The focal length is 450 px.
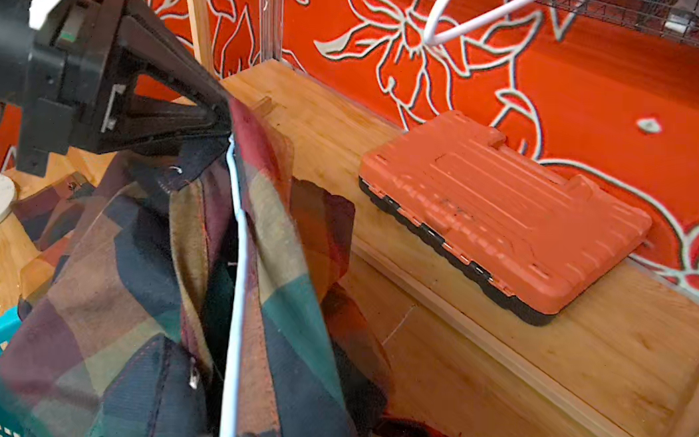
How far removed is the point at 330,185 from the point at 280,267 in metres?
0.479

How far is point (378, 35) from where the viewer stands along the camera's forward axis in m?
0.763

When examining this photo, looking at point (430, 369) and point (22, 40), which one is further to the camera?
point (430, 369)

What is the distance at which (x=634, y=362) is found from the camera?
0.534 meters

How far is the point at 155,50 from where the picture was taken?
194 mm

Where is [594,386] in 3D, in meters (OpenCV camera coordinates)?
(0.218, 0.147, 0.509)

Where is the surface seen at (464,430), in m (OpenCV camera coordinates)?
(0.095, 0.178, 0.456)

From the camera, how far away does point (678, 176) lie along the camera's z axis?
593mm

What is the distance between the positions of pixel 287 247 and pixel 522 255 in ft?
1.282

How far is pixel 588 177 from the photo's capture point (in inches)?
25.64

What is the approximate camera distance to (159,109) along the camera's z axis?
22.9 cm

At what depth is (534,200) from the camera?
0.597 metres

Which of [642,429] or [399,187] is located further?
[399,187]

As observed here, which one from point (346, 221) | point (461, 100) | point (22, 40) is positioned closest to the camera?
point (22, 40)

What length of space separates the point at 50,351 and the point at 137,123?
0.120 metres

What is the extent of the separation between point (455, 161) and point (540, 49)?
0.508 feet

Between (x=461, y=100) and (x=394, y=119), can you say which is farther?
(x=394, y=119)

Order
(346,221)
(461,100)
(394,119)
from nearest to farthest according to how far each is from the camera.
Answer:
(346,221) → (461,100) → (394,119)

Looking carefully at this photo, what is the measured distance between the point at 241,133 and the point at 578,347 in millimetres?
451

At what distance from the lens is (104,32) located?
17.1 cm

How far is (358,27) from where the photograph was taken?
784 millimetres

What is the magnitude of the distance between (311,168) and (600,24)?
362 millimetres

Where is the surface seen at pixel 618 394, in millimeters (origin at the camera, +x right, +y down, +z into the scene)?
(237, 152, 508)
